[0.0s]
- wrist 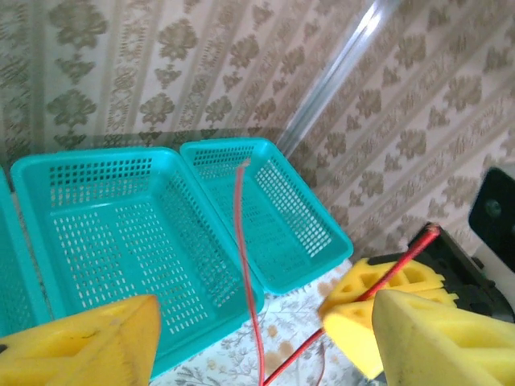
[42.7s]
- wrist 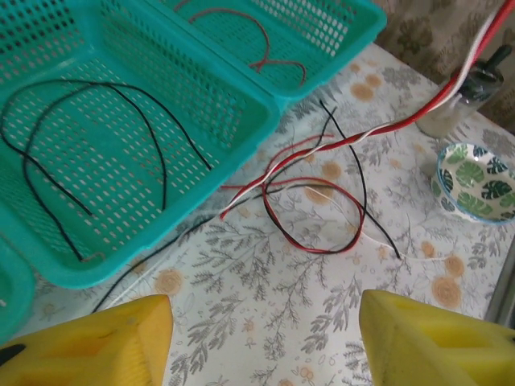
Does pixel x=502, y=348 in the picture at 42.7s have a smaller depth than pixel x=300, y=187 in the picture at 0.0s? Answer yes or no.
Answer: yes
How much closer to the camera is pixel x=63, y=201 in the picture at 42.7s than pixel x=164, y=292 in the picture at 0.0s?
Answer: 167 mm
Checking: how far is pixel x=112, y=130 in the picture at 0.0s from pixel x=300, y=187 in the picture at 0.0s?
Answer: 408 mm
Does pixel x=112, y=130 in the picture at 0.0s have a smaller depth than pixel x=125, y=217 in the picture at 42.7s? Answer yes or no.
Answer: no
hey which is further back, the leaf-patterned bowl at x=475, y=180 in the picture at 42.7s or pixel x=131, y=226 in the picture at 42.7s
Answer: the leaf-patterned bowl at x=475, y=180 in the picture at 42.7s
